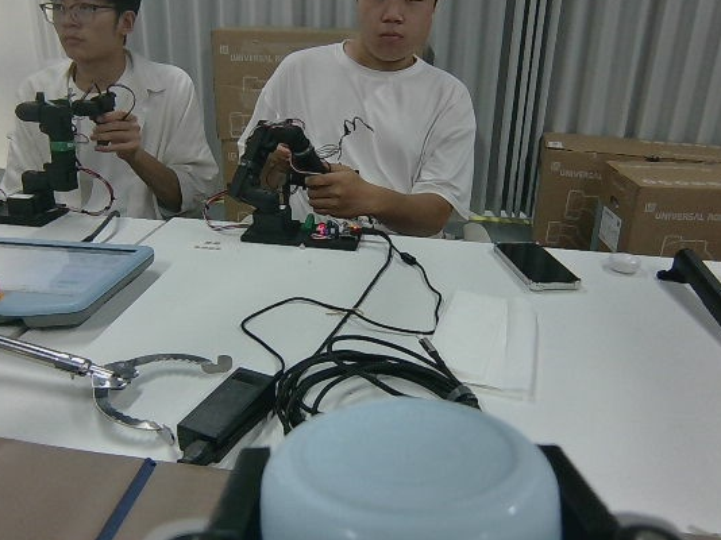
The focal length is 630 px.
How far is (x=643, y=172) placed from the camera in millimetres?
2537

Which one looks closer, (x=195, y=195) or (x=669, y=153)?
(x=195, y=195)

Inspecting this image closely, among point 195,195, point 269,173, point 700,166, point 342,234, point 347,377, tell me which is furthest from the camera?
point 700,166

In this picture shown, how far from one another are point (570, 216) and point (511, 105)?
63.9 cm

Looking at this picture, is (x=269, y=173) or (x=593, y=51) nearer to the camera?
(x=269, y=173)

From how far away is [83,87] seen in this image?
1469 mm

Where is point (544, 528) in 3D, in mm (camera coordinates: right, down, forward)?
(32, 46, 112)

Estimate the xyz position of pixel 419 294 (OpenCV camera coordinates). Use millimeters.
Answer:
(84, 35, 898)

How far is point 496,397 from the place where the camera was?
68.0cm

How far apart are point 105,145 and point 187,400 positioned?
76.2 cm

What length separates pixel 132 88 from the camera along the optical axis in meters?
1.45

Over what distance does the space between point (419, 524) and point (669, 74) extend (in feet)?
11.17

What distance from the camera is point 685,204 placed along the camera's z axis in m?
2.38

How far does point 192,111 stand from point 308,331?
93.5cm

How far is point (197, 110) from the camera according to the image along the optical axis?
1.55 m

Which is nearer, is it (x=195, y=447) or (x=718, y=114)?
(x=195, y=447)

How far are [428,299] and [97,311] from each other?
44.7cm

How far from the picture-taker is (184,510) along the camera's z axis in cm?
42.5

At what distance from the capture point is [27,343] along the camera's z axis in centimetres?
68.2

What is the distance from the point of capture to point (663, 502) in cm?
54.8

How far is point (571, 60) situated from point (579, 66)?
52mm

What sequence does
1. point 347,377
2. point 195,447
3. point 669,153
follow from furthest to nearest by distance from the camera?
point 669,153 → point 347,377 → point 195,447

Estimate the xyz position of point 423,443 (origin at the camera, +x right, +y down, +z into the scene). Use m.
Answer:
(0.013, 0.035, 0.128)
